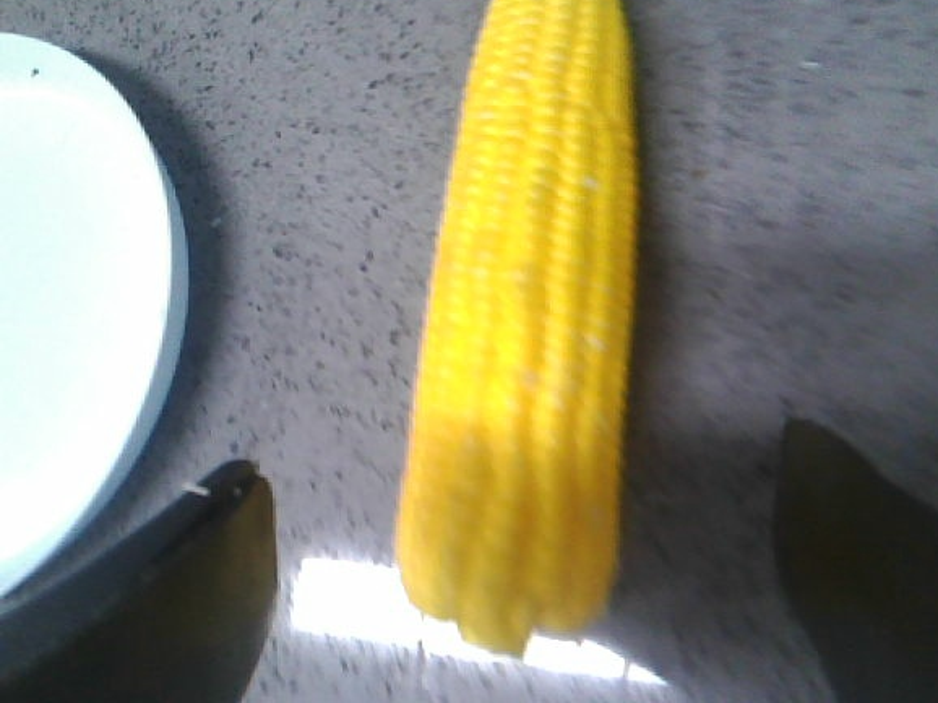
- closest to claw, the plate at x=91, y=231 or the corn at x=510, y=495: The corn
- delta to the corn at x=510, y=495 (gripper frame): Left: 0.004 m, down: 0.022 m and forward: 0.036 m
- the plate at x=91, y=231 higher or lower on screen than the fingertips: Higher
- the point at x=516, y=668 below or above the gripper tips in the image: Below
